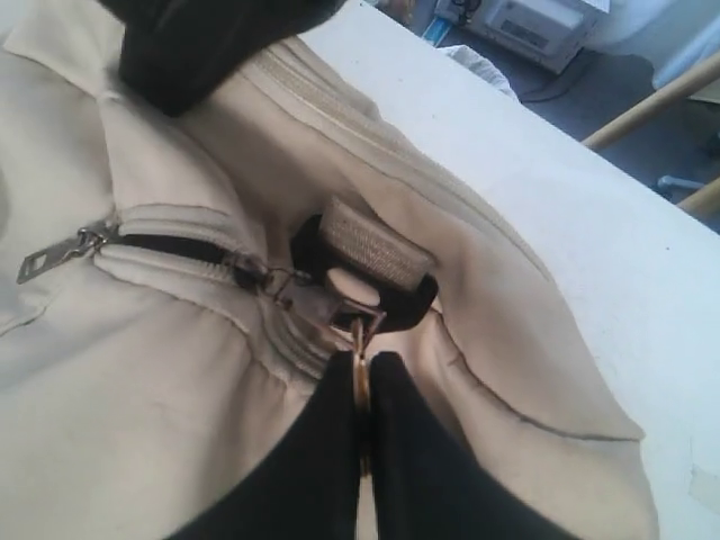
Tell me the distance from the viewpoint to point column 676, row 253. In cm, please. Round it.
48 cm
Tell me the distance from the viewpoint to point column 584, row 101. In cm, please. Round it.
284 cm
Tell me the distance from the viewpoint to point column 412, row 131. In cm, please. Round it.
47 cm
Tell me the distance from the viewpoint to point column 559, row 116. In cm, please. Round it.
271 cm
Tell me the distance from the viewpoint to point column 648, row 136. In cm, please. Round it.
281 cm
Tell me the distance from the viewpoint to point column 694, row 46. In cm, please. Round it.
313 cm
